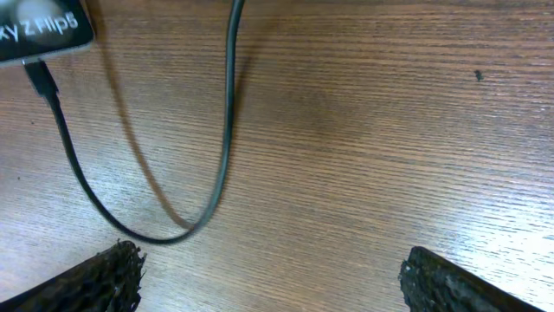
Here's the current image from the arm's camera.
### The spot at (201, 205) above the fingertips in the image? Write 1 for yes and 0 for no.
1

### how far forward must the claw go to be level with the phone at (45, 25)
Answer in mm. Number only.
91

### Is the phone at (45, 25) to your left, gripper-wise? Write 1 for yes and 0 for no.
1

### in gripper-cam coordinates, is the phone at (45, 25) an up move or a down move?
up

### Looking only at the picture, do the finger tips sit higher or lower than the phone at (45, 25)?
lower

